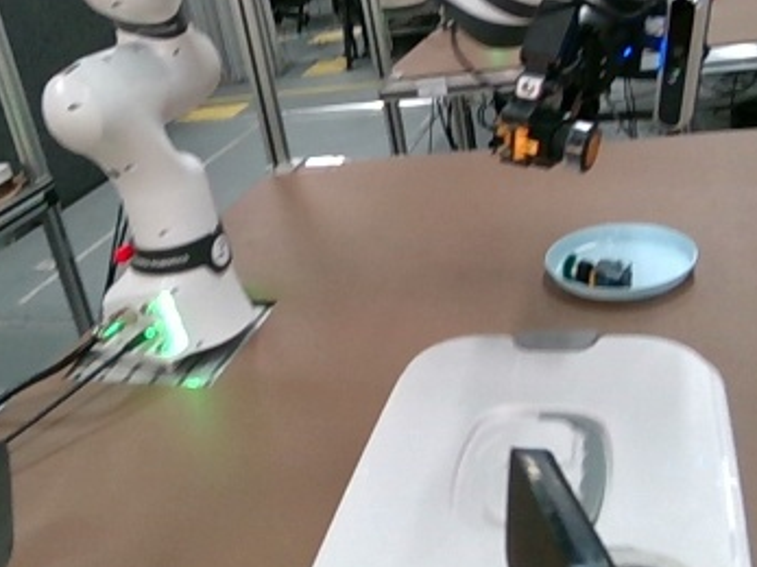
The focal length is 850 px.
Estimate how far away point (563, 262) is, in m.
1.093
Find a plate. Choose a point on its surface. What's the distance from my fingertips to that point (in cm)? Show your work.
Where the fingertips would meet: pixel (268, 465), depth ≈ 16.4 cm
Plate: pixel (659, 254), depth ≈ 107.0 cm
Forward = object depth - fingertip depth = 107.0 - 16.4 = 90.6 cm
Right of the fingertips ≈ 43.8 cm
Down from the fingertips ≈ 6.2 cm
Straight-line distance = sqrt(forward^2 + right^2 + down^2) = sqrt(90.6^2 + 43.8^2 + 6.2^2) = 100.8 cm
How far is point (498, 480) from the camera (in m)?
0.511
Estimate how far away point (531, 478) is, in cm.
13.5
